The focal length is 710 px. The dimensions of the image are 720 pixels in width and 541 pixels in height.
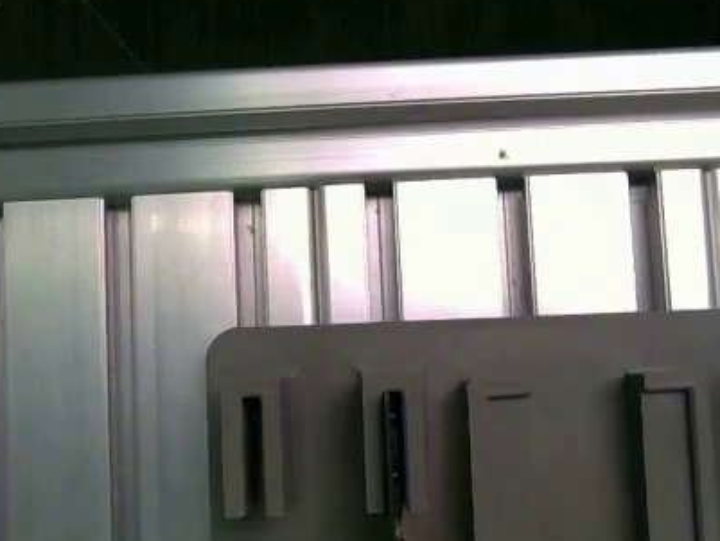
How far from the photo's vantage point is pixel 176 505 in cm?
19.9

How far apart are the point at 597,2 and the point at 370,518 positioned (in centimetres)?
101.9

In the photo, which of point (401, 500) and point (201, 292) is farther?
point (201, 292)

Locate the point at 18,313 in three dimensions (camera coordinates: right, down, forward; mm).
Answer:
(-100, 13, 205)

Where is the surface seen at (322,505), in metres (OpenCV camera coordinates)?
(-0.011, 0.066, 0.196)

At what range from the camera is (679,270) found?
212mm

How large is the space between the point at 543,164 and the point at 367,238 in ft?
0.185

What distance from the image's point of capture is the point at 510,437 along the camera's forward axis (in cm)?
19.1

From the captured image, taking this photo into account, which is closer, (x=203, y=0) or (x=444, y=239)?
(x=444, y=239)

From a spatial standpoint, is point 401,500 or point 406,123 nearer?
point 401,500

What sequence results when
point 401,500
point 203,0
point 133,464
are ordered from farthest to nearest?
point 203,0
point 133,464
point 401,500

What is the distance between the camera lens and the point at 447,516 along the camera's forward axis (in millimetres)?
195

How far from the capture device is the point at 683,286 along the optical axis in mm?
211

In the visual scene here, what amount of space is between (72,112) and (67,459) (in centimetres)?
10.1

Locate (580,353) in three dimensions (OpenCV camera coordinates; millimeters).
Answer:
(63, 24, 201)

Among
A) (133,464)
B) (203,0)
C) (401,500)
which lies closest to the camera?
(401,500)

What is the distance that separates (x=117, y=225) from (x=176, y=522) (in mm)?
88

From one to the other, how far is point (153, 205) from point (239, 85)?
0.043 metres

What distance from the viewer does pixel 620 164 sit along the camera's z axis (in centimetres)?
21.5

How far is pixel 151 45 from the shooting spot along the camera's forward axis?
102.9cm

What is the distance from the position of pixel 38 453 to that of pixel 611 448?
0.540ft

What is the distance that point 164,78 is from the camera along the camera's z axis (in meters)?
0.212

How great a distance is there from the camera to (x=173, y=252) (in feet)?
0.683
